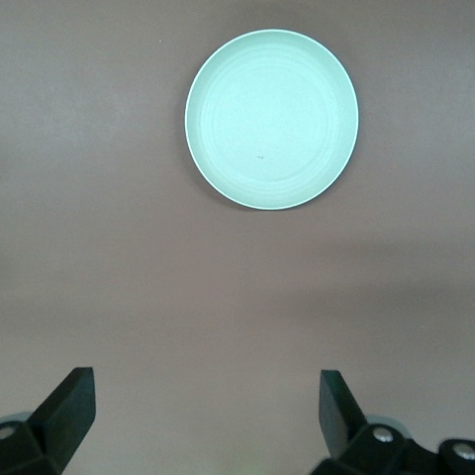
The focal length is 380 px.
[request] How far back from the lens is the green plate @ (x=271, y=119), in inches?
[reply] Approx. 20.3 in.
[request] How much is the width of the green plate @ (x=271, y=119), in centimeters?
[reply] Approx. 22.7 cm.
